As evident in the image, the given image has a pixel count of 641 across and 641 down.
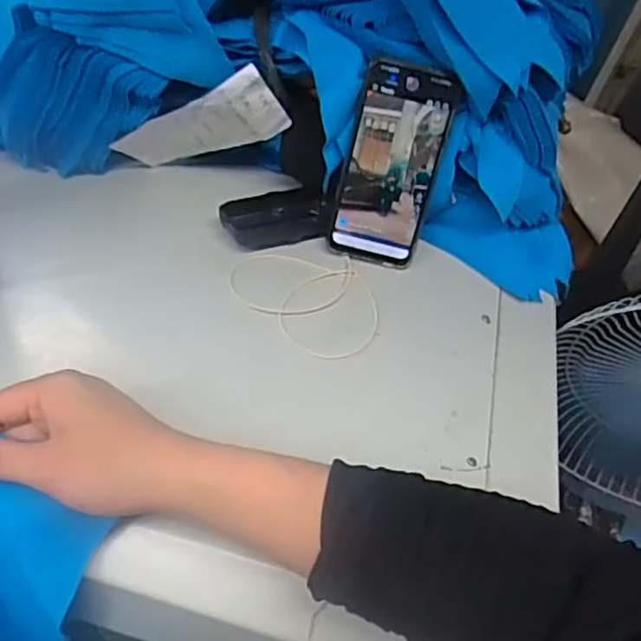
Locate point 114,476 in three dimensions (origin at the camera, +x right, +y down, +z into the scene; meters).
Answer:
(-0.103, 0.078, 0.331)

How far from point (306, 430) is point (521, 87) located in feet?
1.014

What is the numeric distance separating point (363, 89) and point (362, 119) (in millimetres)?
23

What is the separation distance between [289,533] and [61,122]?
433 millimetres

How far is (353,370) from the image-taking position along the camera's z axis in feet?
1.621

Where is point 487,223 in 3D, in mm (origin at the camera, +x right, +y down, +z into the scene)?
(154, -89, 608)

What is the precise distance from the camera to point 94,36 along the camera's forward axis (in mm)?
514

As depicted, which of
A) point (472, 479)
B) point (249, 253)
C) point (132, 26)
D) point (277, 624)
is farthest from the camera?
point (249, 253)

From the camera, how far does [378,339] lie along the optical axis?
51.9 cm

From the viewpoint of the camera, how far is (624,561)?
88.5cm

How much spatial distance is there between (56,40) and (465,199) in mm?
367

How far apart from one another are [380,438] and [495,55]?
11.86 inches

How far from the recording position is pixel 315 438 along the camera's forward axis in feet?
1.465

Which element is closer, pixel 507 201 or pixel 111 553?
pixel 111 553

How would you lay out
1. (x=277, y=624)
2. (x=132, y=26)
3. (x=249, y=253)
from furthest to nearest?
(x=249, y=253), (x=132, y=26), (x=277, y=624)

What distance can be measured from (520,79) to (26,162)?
44.6 centimetres

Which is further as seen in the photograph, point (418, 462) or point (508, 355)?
point (508, 355)

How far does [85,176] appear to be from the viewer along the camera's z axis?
62.2cm

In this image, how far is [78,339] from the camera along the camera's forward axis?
0.477 meters

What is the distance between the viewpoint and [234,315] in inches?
20.21

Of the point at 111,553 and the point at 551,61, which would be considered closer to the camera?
the point at 111,553

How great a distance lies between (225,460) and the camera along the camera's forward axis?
0.342 meters

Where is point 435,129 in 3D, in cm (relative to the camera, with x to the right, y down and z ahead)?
(9.3, -15.5, 53.5)
